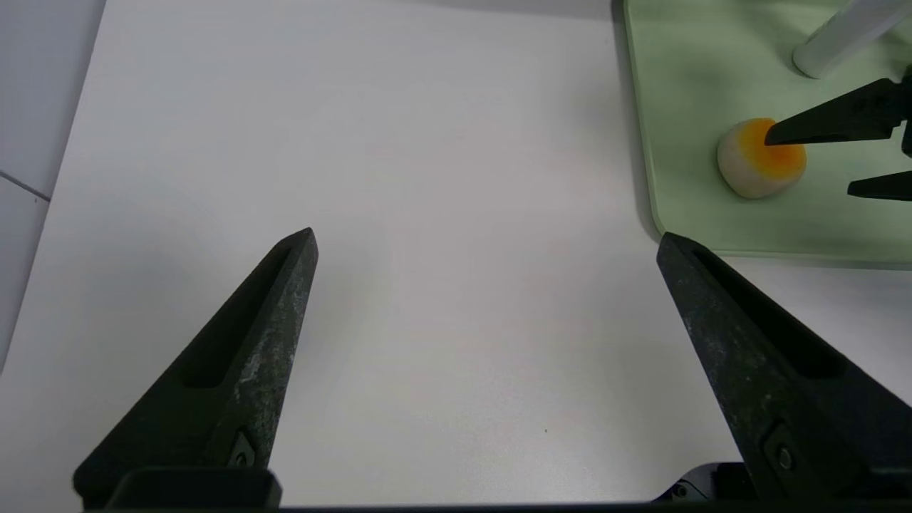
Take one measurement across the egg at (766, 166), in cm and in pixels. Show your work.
Physical size ~ 6.1 cm
Edges: (730, 129), (787, 187)
Apparent size = sqrt((787 - 730)**2 + (187 - 129)**2) = 81 px
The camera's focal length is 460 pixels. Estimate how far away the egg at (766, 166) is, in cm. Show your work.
Distance = focal length * physical size / apparent size = 460 * 6.1 / 81 = 34.6 cm
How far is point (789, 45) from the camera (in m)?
0.42
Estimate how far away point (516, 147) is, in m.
0.36
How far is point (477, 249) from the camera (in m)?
0.33
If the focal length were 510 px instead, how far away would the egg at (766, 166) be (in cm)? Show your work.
Distance = focal length * physical size / apparent size = 510 * 6.1 / 81 = 38.4 cm
